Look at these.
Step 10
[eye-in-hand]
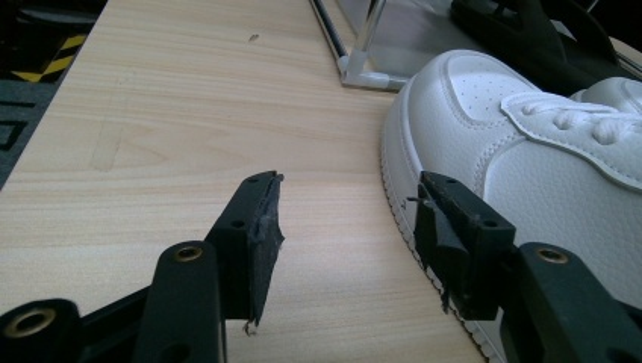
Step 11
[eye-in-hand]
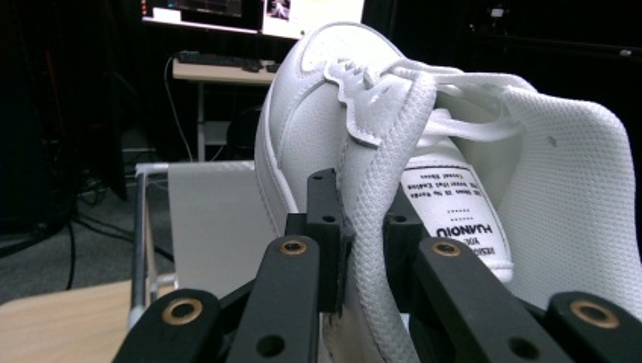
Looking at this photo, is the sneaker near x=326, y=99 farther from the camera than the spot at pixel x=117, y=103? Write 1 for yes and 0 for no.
0

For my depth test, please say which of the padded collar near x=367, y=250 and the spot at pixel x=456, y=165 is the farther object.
the spot at pixel x=456, y=165

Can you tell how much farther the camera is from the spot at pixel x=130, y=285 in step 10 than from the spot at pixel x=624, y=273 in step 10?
2.7 cm

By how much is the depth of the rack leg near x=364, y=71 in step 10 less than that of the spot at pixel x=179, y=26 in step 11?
139.3 cm

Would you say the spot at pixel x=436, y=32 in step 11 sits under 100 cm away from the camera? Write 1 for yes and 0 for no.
0

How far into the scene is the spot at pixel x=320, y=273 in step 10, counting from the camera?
14.1 cm

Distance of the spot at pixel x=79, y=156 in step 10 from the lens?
15.3 cm

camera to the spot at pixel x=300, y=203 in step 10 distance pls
16.5 cm

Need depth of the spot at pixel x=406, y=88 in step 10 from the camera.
20.2 cm

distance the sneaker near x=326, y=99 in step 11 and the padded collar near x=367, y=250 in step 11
7.0 cm

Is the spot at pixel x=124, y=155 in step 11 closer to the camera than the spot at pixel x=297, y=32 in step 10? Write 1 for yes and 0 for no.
0

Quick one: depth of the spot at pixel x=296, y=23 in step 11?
180.7 cm

